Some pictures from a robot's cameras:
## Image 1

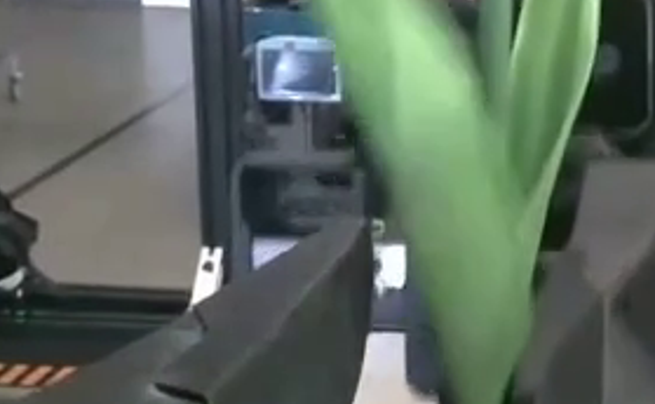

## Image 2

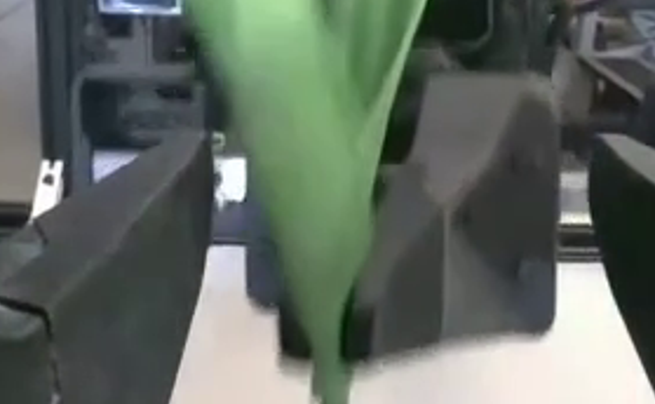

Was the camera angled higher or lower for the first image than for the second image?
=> higher
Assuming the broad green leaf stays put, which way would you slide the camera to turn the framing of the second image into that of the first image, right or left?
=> left
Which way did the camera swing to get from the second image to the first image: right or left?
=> left
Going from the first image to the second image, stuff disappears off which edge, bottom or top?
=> top
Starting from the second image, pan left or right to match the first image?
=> left
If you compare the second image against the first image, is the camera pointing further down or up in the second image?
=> down
